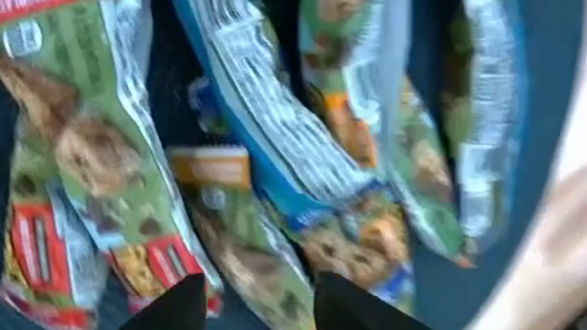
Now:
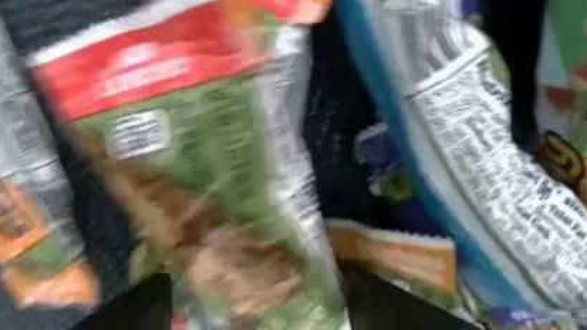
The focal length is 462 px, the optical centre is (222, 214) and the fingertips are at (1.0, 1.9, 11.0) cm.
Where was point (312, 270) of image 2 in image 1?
[147, 158]
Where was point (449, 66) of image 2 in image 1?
[235, 24]
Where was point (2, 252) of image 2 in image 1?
out of view
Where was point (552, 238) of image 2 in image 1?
[304, 143]
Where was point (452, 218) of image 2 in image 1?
[242, 128]
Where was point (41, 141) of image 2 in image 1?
out of view
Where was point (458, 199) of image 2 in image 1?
[245, 115]
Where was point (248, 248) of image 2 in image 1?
[99, 132]
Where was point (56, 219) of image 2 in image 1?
out of view
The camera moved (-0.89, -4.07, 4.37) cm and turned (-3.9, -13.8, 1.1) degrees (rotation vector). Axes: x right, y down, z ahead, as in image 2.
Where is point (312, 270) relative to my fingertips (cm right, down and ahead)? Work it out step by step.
Match in image 1: (147, 158)
Lens distortion: small
Without the rotation = (147, 158) rotated by (3.9, 13.8, -1.1) degrees = (257, 127)
Shift in y = 127 − 270 = -143 px
Pixels from centre = 127 − 214 = -87 px
Depth = (focal length × move down − pixels from centre × move ahead) / shift = (462 × (-4.07) − (-87) × 4.37) / (-143) = (-1880.34 − (-380.19)) / (-143) = -1500.15 / (-143) = 10.5 cm
Right of the camera = (x − centre x) × depth / focal length = (312 − 222) × 10.5 / 462 = 2.0 cm
Down from the camera = (y − centre y) × depth / focal length = (270 − 214) × 10.5 / 462 = 1.3 cm
Offset = (right, down, depth) − fingertips = (2.0, 1.3, 10.5) − (1.0, 1.9, 11.0) = (1.0, -0.6, -0.5) cm
If I closed now, would that point be between the fingertips? yes
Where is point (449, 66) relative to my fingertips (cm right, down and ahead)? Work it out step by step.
Match in image 1: (235, 24)
Lens distortion: small
Without the rotation = (235, 24) rotated by (3.9, 13.8, -1.1) degrees = (347, -23)
Shift in x = 347 − 449 = -102 px
Pixels from centre = 347 − 222 = 125 px
Depth = (focal length × move right − pixels from centre × move ahead) / shift = (462 × (-0.89) − 125 × 4.37) / (-102) = (-411.18 − 546.25) / (-102) = -957.43 / (-102) = 9.4 cm
Right of the camera = (x − centre x) × depth / focal length = (449 − 222) × 9.4 / 462 = 4.6 cm
Down from the camera = (y − centre y) × depth / focal length = (66 − 214) × 9.4 / 462 = -3.0 cm
Offset = (right, down, depth) − fingertips = (4.6, -3.0, 9.4) − (1.0, 1.9, 11.0) = (3.6, -4.9, -1.6) cm
If I closed now, would that point be between the fingertips? no
